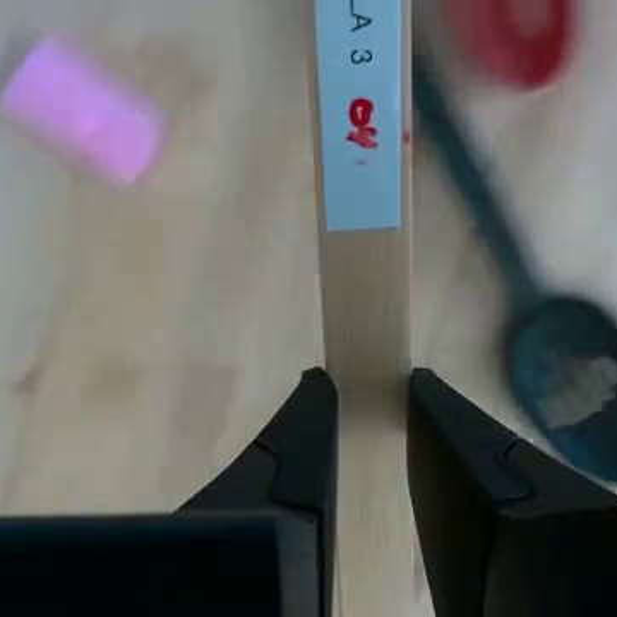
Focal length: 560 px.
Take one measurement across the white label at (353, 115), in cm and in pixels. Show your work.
Physical size ≈ 1.3 cm
Edges: (321, 115), (401, 115)
Size in pixels = 401 − 321 = 80 px
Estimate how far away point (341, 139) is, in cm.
8.7
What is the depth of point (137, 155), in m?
0.230
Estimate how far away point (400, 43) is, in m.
0.083
